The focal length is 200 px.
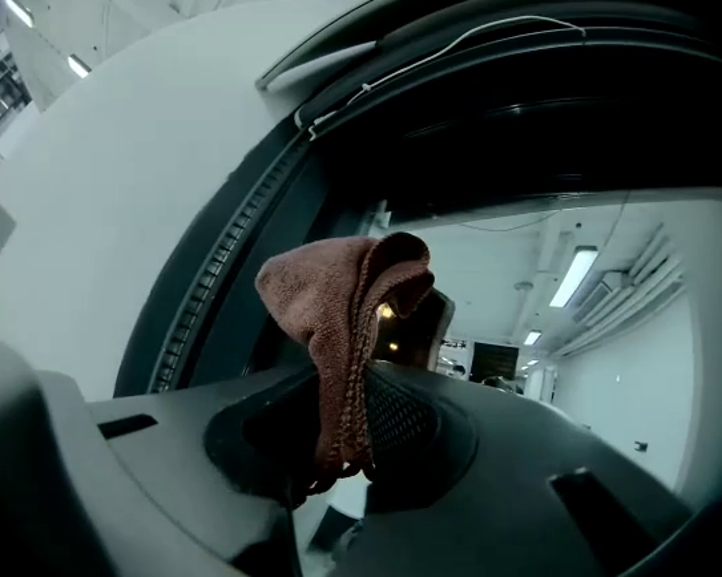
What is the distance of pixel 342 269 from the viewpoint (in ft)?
0.334

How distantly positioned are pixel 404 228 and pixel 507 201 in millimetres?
217

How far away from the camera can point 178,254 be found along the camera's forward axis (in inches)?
6.66

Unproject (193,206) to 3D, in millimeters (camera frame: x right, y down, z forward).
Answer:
(-194, -91, 176)

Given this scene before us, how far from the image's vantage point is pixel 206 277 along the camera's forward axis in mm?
174

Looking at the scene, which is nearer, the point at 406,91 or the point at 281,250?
the point at 406,91

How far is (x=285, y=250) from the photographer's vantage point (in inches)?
9.32

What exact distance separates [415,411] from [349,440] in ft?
0.165

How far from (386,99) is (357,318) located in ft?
0.755

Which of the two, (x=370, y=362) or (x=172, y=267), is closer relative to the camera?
(x=370, y=362)

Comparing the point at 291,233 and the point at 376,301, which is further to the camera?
the point at 291,233

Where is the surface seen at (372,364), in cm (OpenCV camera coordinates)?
(0.6, 3.7, 9.6)

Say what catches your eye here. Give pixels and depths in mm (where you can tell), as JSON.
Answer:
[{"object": "glass", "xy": [612, 301]}, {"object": "cloth", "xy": [349, 315], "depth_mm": 98}]

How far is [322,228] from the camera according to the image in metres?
0.281

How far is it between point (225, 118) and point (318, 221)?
19.7cm

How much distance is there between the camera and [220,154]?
186mm

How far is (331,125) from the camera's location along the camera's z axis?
216mm

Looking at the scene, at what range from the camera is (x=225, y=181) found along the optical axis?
19.9 centimetres
